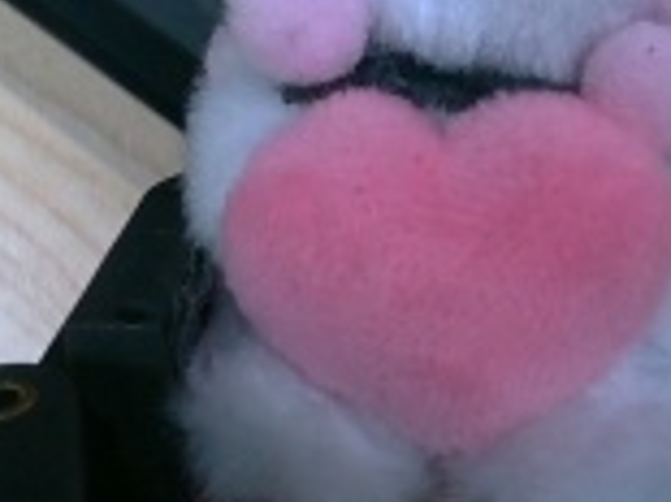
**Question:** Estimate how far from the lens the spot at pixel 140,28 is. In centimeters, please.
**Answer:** 16.3 centimeters

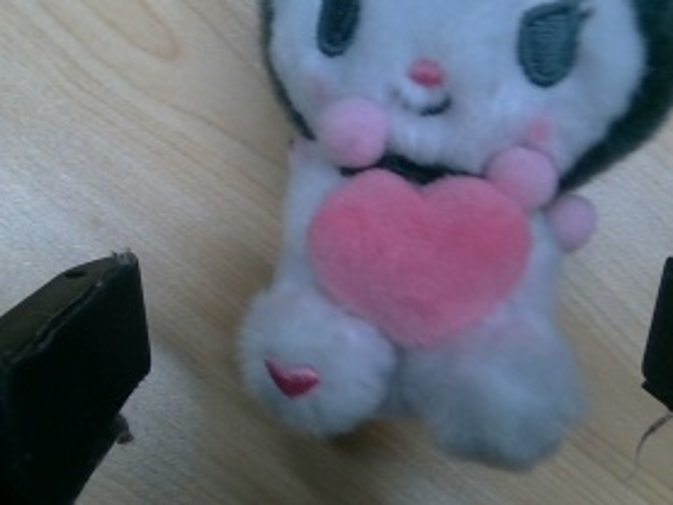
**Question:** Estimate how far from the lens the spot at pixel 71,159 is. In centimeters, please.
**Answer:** 11.6 centimeters

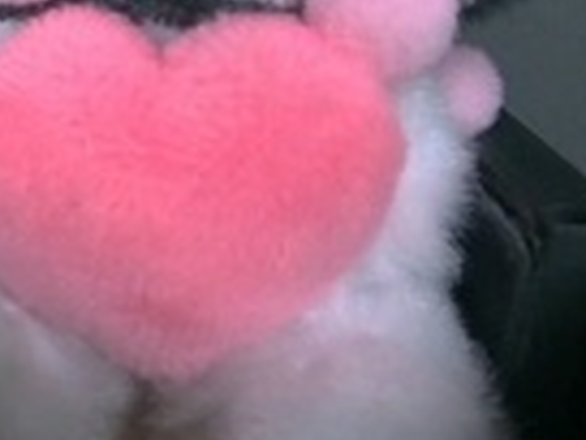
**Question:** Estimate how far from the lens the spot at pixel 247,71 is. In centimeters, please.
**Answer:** 6.3 centimeters

